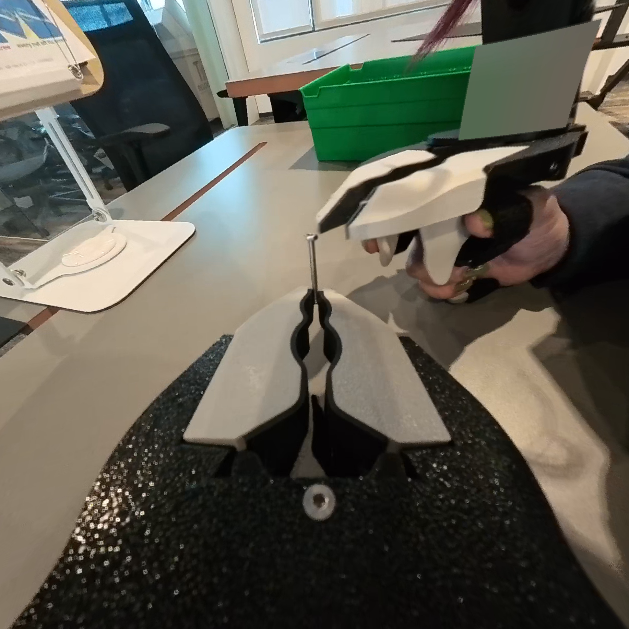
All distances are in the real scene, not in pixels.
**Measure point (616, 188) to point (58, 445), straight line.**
About 0.408 metres.

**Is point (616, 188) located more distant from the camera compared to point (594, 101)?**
No.

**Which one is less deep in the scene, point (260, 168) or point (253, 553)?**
Point (253, 553).

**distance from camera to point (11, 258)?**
About 1.998 metres.

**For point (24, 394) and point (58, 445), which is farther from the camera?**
Point (24, 394).

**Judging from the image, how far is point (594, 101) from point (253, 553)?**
About 3.572 metres.

